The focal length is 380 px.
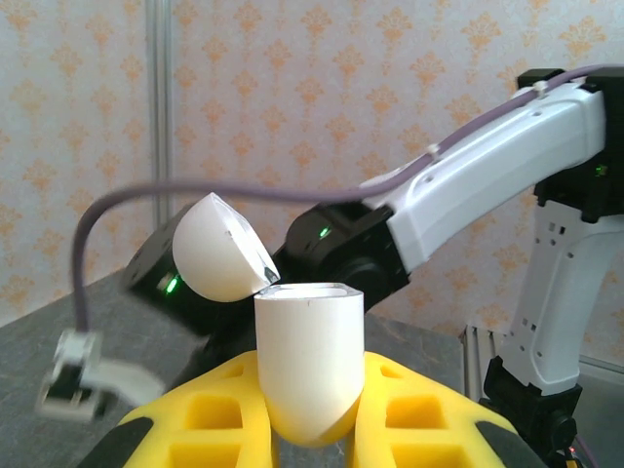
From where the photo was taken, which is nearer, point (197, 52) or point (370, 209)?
point (370, 209)

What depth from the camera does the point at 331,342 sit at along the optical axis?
6.6 cm

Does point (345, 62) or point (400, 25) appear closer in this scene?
point (400, 25)

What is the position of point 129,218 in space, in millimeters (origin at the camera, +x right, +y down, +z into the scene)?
(-399, -36, 856)

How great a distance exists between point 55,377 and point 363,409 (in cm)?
23.5

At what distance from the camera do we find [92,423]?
1.505 feet

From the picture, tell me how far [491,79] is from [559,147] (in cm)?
43.6

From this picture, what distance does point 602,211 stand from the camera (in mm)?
301

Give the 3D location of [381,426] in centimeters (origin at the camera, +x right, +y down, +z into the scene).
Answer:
(1.2, 3.1, 6.1)

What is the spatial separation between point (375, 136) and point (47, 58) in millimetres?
568

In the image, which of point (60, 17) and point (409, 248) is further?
point (60, 17)

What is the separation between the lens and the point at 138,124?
82.0 centimetres

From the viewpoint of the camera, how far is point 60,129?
661 millimetres

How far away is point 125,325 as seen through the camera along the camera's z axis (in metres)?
0.65

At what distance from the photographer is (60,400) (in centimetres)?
22.8

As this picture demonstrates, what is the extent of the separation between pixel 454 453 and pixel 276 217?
2.618 feet

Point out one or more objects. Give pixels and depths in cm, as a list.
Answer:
- white charging case (310, 361): 6.6 cm

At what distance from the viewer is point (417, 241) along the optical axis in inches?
9.92
